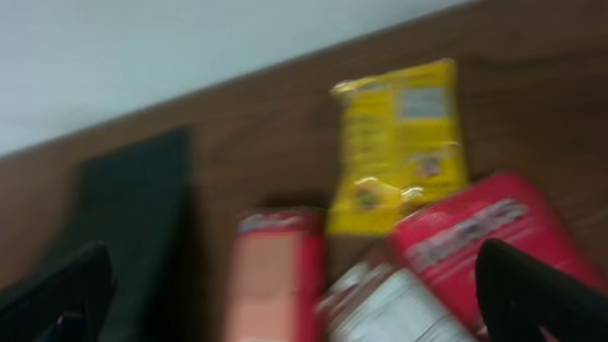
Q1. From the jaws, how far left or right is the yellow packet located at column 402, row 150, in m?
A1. 0.107 to the right

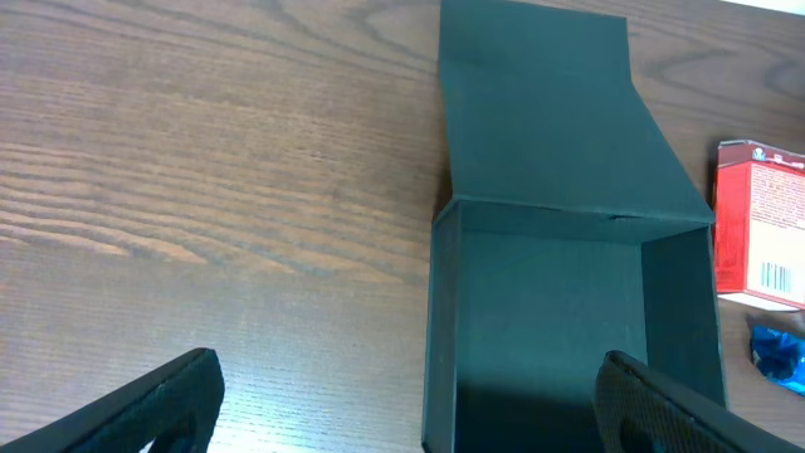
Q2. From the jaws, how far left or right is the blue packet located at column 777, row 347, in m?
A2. 0.320 to the right

